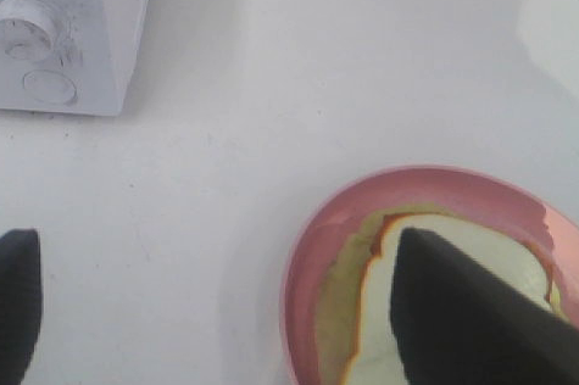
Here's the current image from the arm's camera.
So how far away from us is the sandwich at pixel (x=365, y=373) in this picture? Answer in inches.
about 12 inches
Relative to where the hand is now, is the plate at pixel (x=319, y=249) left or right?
right
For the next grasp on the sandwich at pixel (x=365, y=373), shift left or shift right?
right
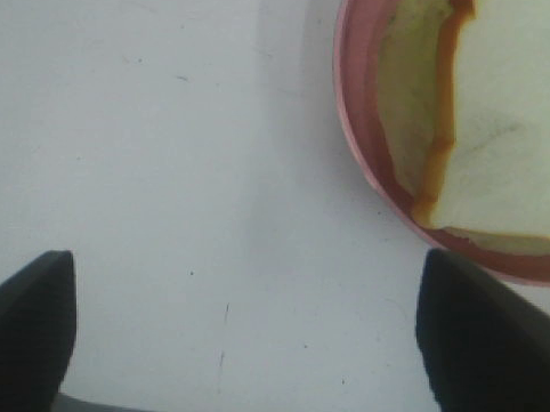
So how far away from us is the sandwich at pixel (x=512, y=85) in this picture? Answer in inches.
about 10 inches
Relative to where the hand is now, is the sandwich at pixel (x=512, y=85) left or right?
right
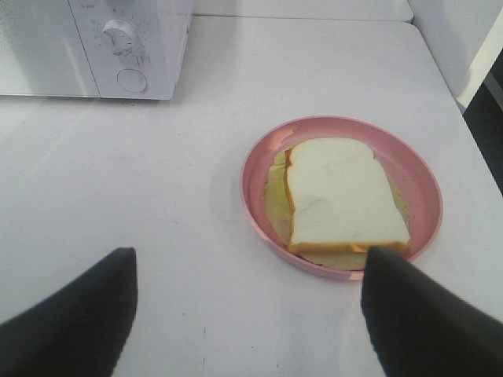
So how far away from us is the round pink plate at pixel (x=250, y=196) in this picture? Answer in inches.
about 17 inches
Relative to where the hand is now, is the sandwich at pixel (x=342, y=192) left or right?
right
